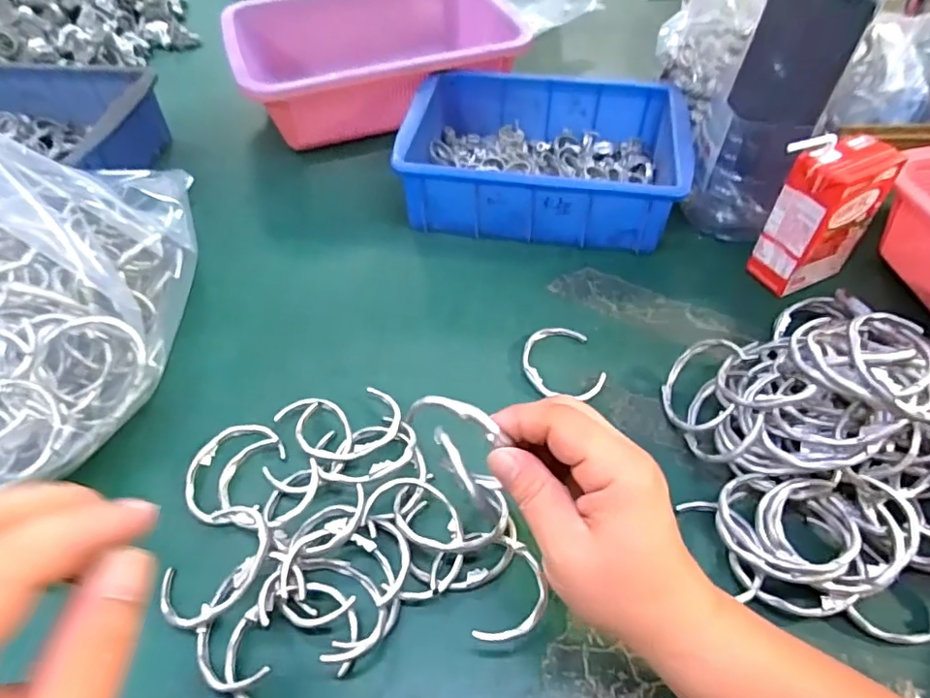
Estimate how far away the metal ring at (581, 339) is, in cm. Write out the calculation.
Edges: (523, 373), (606, 373)
Real size: about 6.1 cm
Size in pixels = 606 - 523 = 83 px
Focal length: about 560 px
Depth = focal length * real size / size in pixels = 560 * 6.1 / 83 = 41.2 cm
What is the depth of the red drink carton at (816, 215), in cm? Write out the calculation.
Edges: (869, 134), (775, 295)
Real size: about 14.1 cm
Size in pixels = sqrt((869 - 775)^2 + (295 - 134)^2) = 186 px
Depth = focal length * real size / size in pixels = 560 * 14.1 / 186 = 42.5 cm
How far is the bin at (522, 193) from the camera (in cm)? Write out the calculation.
Edges: (392, 147), (693, 170)
Real size: about 28.1 cm
Size in pixels = sqrt((693 - 392)^2 + (170 - 147)^2) = 302 px
Depth = focal length * real size / size in pixels = 560 * 28.1 / 302 = 52.1 cm
